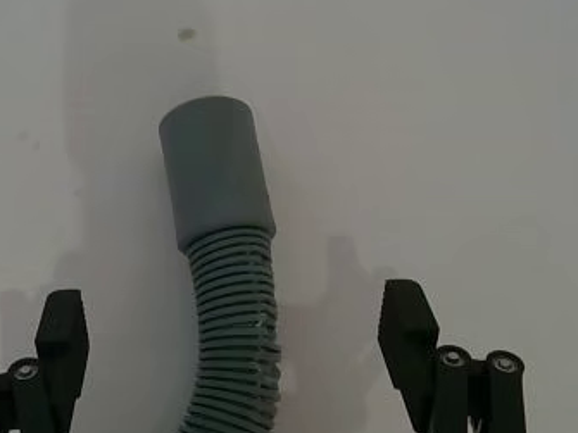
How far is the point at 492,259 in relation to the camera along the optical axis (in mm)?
193

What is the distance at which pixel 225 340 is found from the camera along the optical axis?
0.16m

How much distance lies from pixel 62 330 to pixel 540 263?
0.13m

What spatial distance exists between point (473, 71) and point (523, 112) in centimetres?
1.9

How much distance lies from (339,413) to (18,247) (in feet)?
0.30

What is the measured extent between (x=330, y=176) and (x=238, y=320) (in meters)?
0.05

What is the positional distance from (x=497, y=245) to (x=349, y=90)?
2.37 inches

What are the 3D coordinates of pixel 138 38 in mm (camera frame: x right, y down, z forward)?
(-43, -51, 194)

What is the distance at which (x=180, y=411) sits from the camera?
16.5 centimetres

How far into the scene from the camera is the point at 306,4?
0.21 meters

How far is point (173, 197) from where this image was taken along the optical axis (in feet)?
0.53

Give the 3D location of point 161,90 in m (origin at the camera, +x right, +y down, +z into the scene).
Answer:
(-0.036, -0.036, 0.190)

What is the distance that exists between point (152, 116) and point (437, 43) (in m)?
0.09

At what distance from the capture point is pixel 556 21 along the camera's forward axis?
8.74 inches

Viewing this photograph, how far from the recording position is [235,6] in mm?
203

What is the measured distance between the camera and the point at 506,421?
141 mm

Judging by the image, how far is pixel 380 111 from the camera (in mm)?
201

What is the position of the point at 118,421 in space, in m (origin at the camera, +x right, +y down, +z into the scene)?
(-0.042, 0.051, 0.162)
